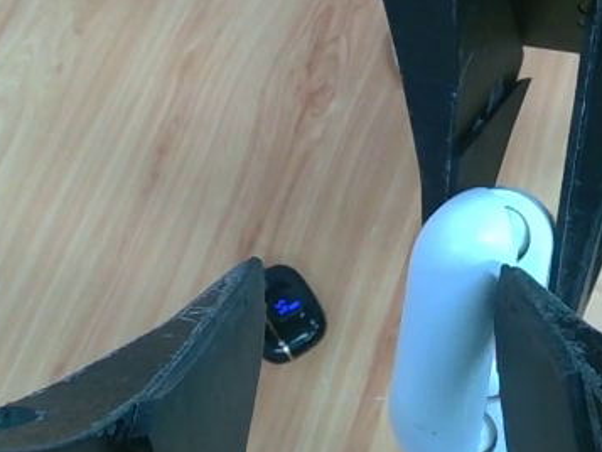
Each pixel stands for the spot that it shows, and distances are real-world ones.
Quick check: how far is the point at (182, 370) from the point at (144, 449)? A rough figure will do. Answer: about 0.02 m
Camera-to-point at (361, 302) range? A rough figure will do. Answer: about 0.43 m
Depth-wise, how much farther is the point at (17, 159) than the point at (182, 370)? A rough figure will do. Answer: about 0.39 m
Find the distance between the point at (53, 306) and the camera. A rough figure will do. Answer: about 0.45 m
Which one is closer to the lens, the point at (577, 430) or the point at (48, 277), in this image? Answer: the point at (577, 430)
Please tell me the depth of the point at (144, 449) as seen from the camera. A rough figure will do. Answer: about 0.08 m
